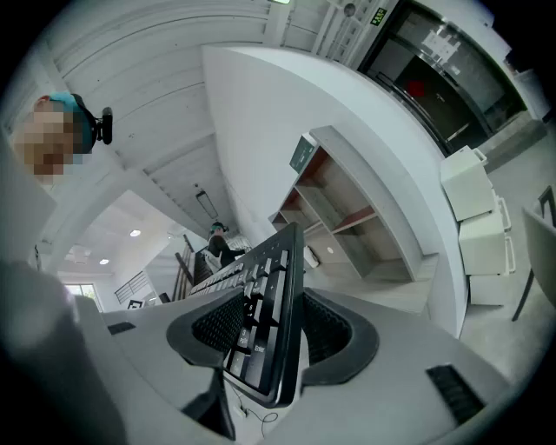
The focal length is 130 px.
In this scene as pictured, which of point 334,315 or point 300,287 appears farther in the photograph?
point 300,287

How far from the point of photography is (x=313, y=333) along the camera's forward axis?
8.1 centimetres

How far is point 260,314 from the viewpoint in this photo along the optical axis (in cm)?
9.4

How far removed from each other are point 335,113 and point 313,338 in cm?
35.8

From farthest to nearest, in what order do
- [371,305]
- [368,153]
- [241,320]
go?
[368,153], [241,320], [371,305]

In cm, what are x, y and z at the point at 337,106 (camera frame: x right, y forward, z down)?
(12.3, 20.3, -23.4)

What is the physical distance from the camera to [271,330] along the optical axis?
0.257ft

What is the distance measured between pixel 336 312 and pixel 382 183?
0.27m

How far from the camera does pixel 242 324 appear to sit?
0.317ft

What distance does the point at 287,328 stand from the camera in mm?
75

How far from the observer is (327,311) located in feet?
0.22

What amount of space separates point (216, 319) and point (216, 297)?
0.02m

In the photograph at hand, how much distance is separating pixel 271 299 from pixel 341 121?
326 mm

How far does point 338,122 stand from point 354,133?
1.70 inches

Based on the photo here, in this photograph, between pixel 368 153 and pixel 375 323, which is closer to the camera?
pixel 375 323

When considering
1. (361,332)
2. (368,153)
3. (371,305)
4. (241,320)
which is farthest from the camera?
(368,153)

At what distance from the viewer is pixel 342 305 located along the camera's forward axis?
0.07 m

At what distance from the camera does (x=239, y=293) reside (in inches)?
3.73

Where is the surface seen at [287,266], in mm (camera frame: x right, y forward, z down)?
(9, 113, 41)

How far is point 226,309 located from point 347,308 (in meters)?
0.08

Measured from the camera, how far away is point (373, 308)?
0.06 metres

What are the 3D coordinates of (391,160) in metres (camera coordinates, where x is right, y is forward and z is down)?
(0.209, 0.184, -0.112)
